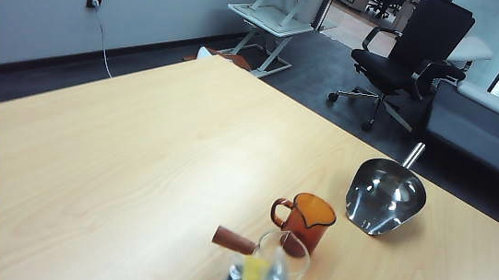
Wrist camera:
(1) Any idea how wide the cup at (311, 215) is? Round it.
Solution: 7 centimetres.
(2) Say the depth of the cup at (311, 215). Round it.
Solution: 52 centimetres.
